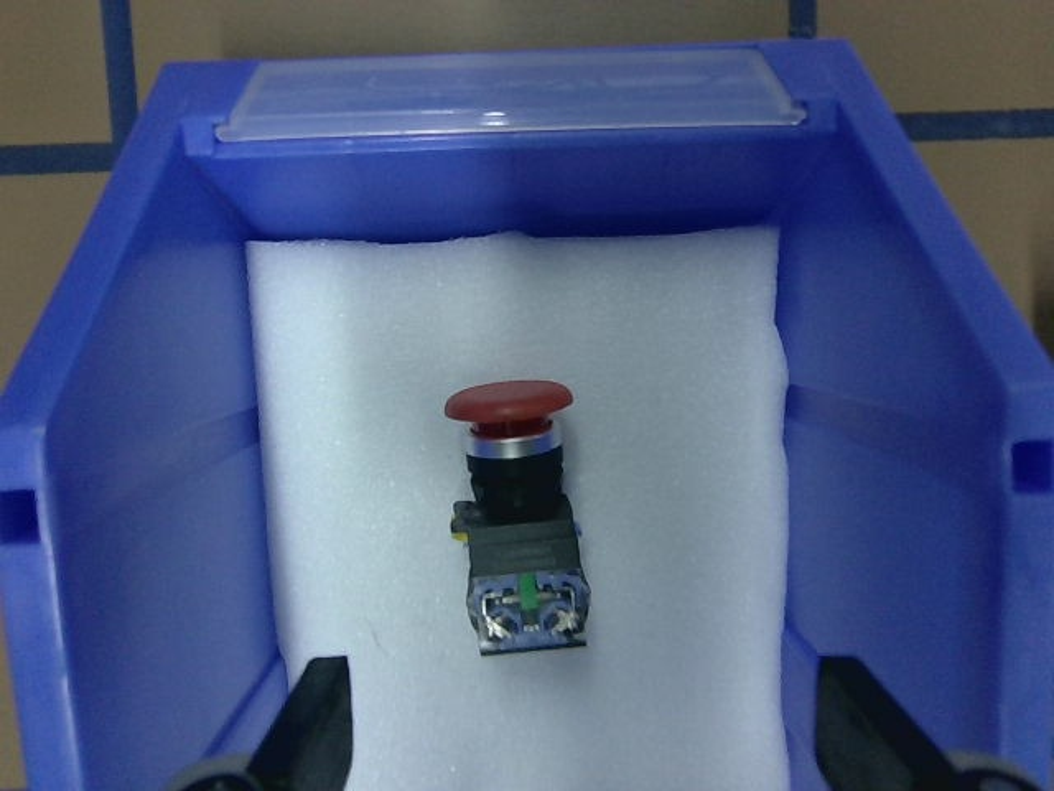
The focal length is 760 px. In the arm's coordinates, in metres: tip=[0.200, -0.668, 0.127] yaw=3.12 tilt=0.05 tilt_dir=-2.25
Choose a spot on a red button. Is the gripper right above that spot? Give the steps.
Red button: at (514, 511)
Spot straight below the gripper: (566, 572)
Error right in the image ≈ -0.015 m
Error up in the image ≈ 0.019 m
Image right, in the arm's axes = (cos(yaw), sin(yaw)) = (cos(3.12), sin(3.12)) = (-1.000, 0.022)
Image up, in the arm's axes = (-sin(yaw), cos(yaw)) = (-0.022, -1.000)
Move = error right × image right + error up × image up = -0.015 × (-1.000, 0.022) + 0.019 × (-0.022, -1.000) = (0.015, -0.019) m
New position = tip + move = (0.200, -0.668) + (0.015, -0.019) = (0.215, -0.687) m
Distance to move = √(0.015² + (-0.019)²) = 0.024 m
Lined up (within 0.02 m)? 0.024 ≥ 0.02, so no
